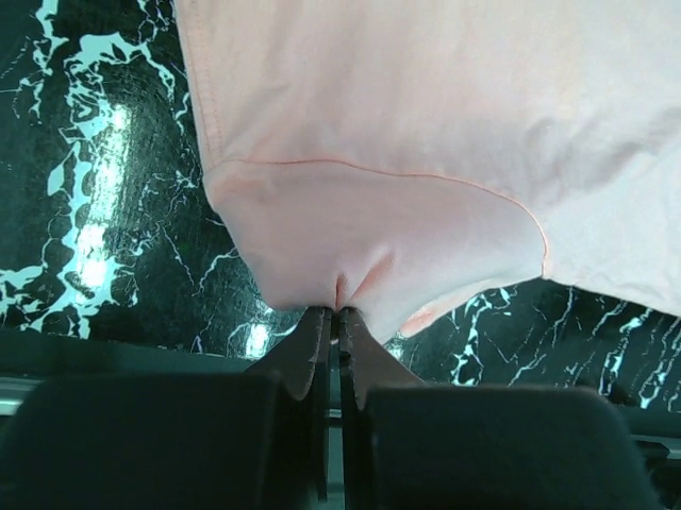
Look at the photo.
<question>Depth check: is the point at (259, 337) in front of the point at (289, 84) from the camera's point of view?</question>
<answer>No.</answer>
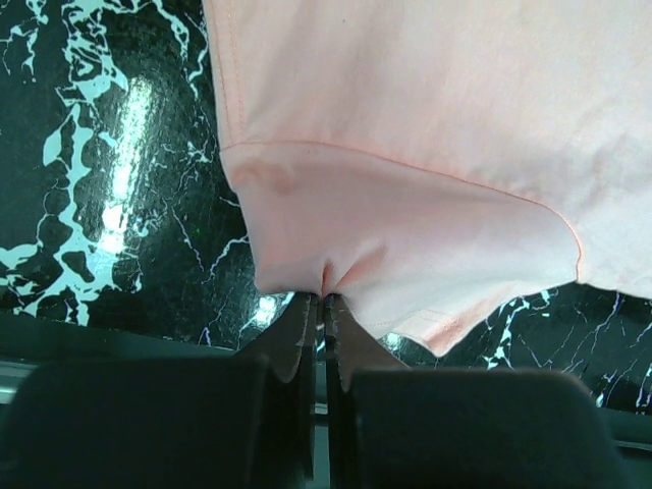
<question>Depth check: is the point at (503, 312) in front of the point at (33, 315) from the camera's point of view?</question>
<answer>No.</answer>
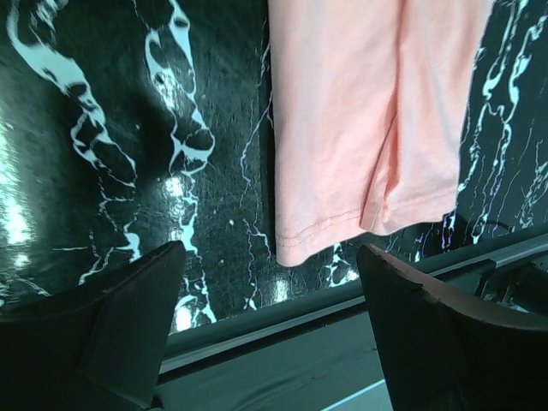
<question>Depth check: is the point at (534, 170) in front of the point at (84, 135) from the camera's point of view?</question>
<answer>No.</answer>
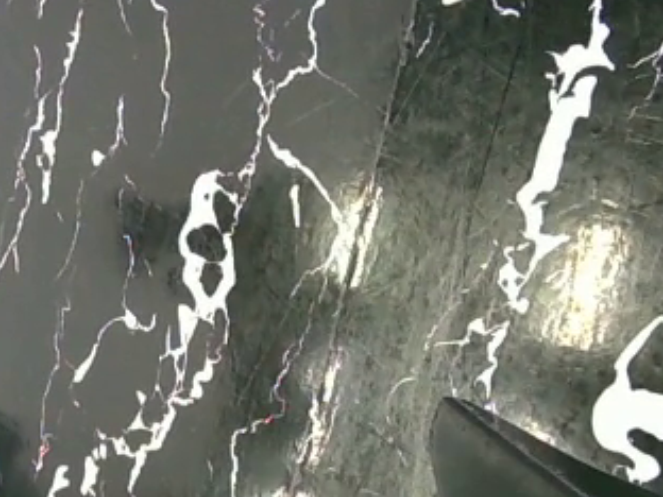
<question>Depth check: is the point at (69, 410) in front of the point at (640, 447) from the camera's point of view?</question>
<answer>No.</answer>
